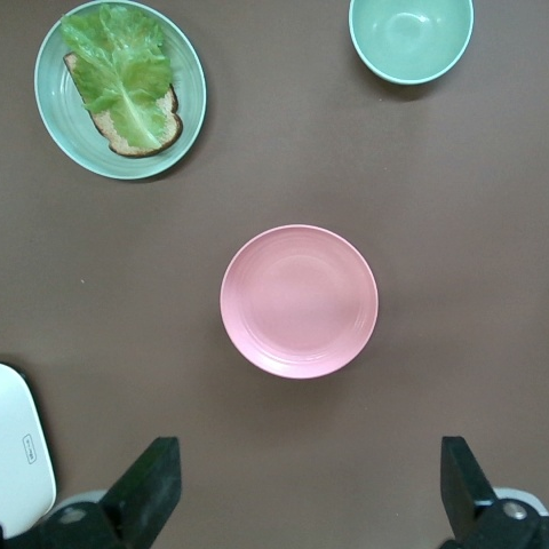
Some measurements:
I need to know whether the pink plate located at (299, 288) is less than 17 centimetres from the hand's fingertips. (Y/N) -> N
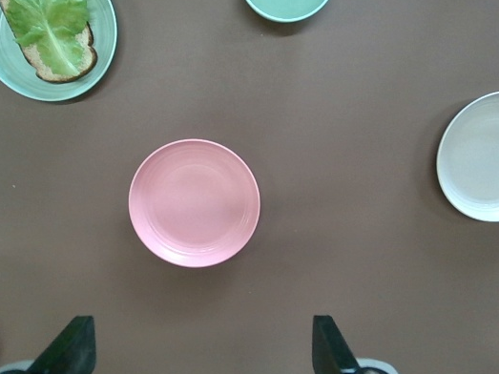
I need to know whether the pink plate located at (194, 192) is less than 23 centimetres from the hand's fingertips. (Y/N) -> N
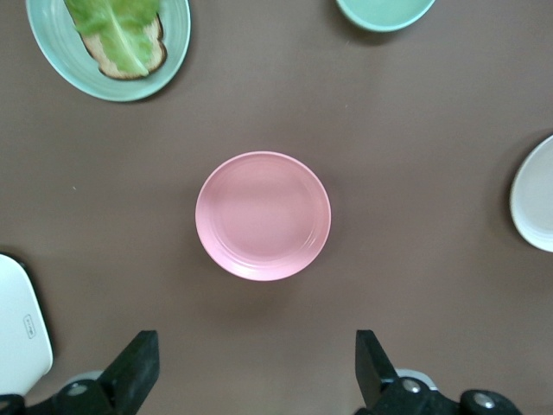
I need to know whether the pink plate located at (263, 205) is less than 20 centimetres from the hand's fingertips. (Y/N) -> N
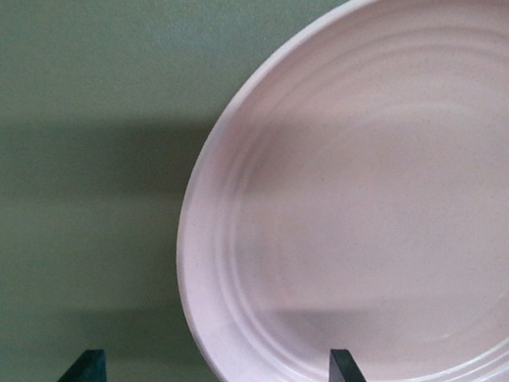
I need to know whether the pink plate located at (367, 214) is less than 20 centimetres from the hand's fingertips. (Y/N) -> Y
